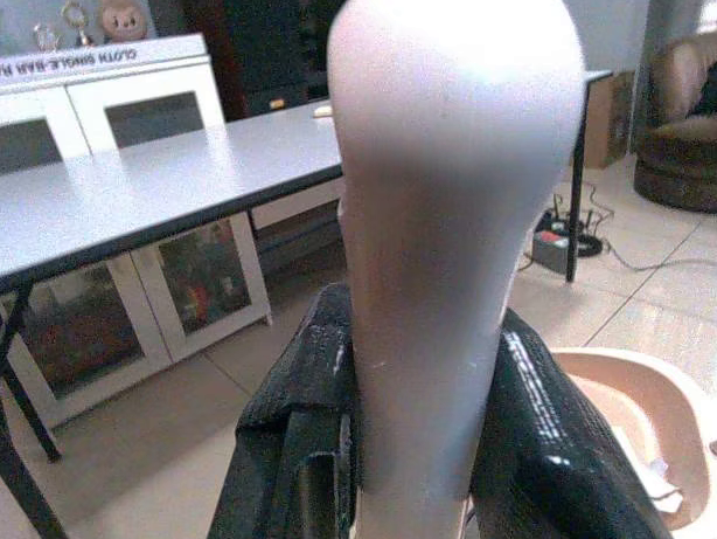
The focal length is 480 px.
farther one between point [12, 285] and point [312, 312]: point [12, 285]
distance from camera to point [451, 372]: 6.3 centimeters
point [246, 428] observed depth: 6.3 centimeters
